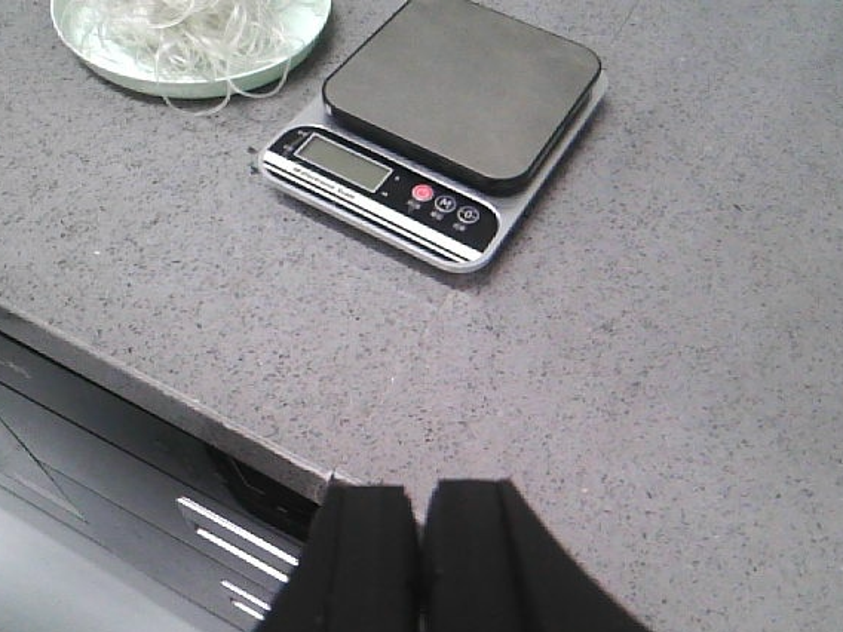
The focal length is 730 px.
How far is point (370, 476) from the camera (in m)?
0.337
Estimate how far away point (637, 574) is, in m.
0.320
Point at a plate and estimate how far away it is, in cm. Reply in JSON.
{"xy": [119, 66], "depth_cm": 46.5}
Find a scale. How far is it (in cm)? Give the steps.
Pixel: (440, 129)
Opposite edges: (346, 60), (539, 189)
Size in pixels = sqrt((539 - 346)**2 + (189 - 60)**2) = 232 px
Actual size ~ 14.2 cm
Distance = focal length * actual size / size in pixels = 730 * 14.2 / 232 = 44.7 cm
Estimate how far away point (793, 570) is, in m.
0.327
